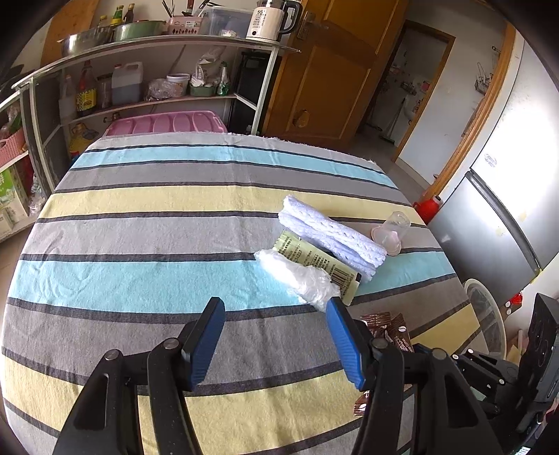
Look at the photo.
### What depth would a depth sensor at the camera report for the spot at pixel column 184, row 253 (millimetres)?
166 millimeters

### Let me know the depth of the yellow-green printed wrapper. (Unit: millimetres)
181 millimeters

